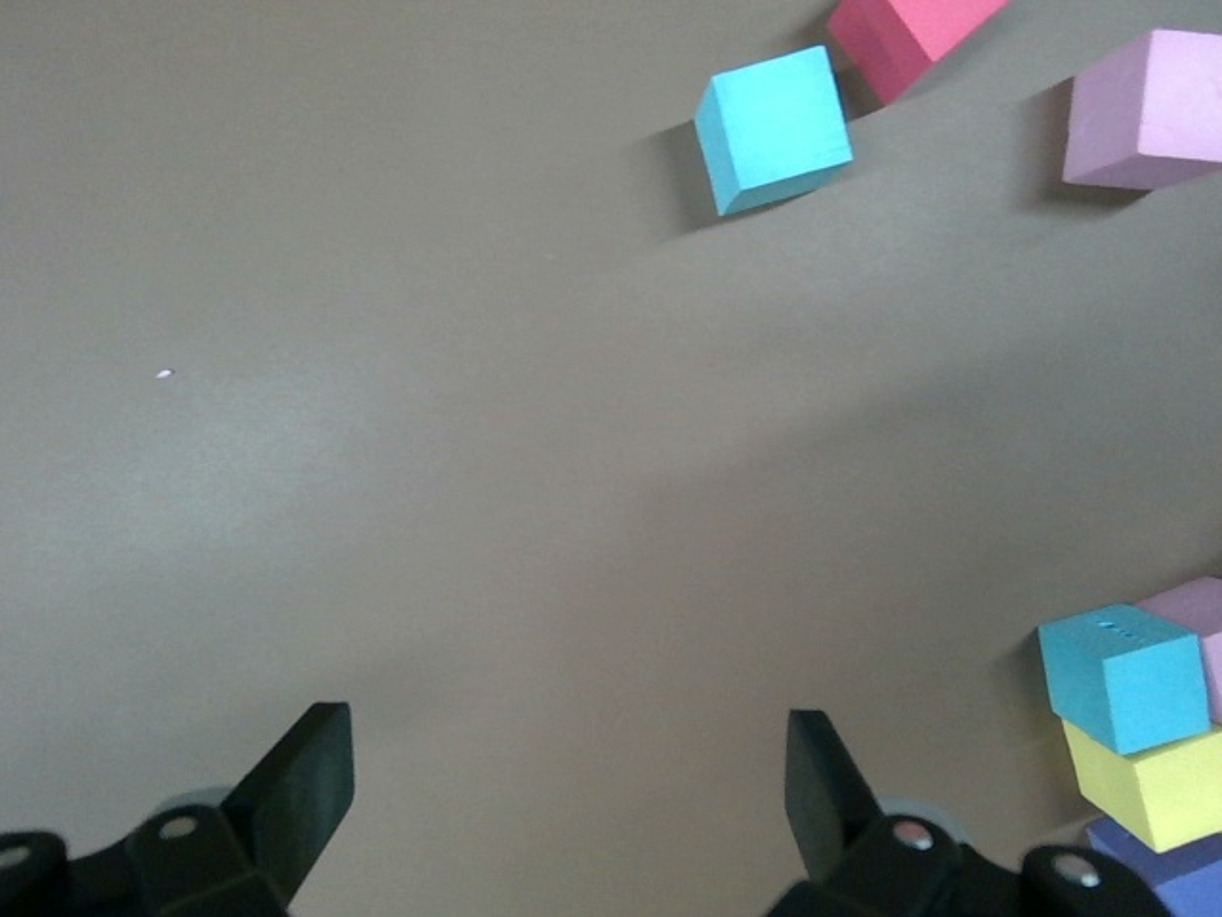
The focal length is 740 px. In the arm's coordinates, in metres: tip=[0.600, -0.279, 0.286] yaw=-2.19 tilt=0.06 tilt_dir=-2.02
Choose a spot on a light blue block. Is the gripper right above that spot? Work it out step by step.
Light blue block: pixel (770, 115)
Where the gripper would land: (573, 531)
Offset right in the picture ≈ 0.105 m
Offset up in the picture ≈ 0.223 m
Picture right, in the arm's axes = (cos(yaw), sin(yaw)) = (cos(-2.19), sin(-2.19)) = (-0.580, -0.814)
Picture up, in the arm's axes = (-sin(yaw), cos(yaw)) = (0.814, -0.580)
Move = offset right × picture right + offset up × picture up = 0.105 × (-0.580, -0.814) + 0.223 × (0.814, -0.580) = (0.121, -0.215) m
Target = tip + move = (0.600, -0.279) + (0.121, -0.215) = (0.721, -0.494) m
Length of the move = √(0.121² + (-0.215)²) = 0.247 m
Lined up (within 0.02 m)? 0.247 ≥ 0.02, so no
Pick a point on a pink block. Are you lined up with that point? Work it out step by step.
Pink block: pixel (892, 39)
Where the gripper would land: (573, 531)
Offset right in the picture ≈ 0.175 m
Offset up in the picture ≈ 0.268 m
Picture right, in the arm's axes = (cos(yaw), sin(yaw)) = (cos(-2.19), sin(-2.19)) = (-0.580, -0.814)
Picture up, in the arm's axes = (-sin(yaw), cos(yaw)) = (0.814, -0.580)
Move = offset right × picture right + offset up × picture up = 0.175 × (-0.580, -0.814) + 0.268 × (0.814, -0.580) = (0.117, -0.298) m
Target = tip + move = (0.600, -0.279) + (0.117, -0.298) = (0.717, -0.577) m
Length of the move = √(0.117² + (-0.298)²) = 0.320 m
Lined up (within 0.02 m)? 0.320 ≥ 0.02, so no
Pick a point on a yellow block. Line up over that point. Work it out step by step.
Yellow block: pixel (1159, 791)
Where the gripper would land: (573, 531)
Offset right in the picture ≈ 0.337 m
Offset up in the picture ≈ -0.153 m
Picture right, in the arm's axes = (cos(yaw), sin(yaw)) = (cos(-2.19), sin(-2.19)) = (-0.580, -0.814)
Picture up, in the arm's axes = (-sin(yaw), cos(yaw)) = (0.814, -0.580)
Move = offset right × picture right + offset up × picture up = 0.337 × (-0.580, -0.814) + (-0.153) × (0.814, -0.580) = (-0.320, -0.186) m
Target = tip + move = (0.600, -0.279) + (-0.320, -0.186) = (0.280, -0.465) m
Length of the move = √((-0.320)² + (-0.186)²) = 0.370 m
Lined up before moving (within 0.02 m)? 0.370 ≥ 0.02, so no
